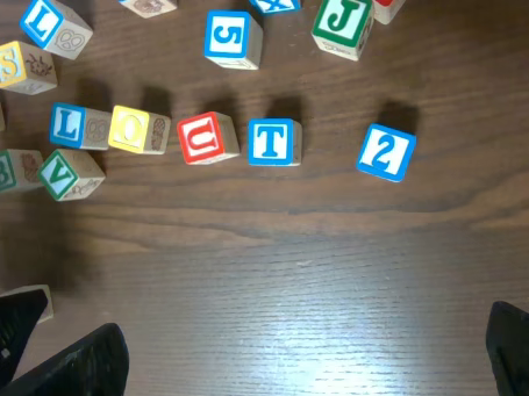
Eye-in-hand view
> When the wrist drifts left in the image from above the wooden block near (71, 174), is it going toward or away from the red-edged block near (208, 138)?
away from
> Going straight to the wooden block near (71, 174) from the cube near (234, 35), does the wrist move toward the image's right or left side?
left
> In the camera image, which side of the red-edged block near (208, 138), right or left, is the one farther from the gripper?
left
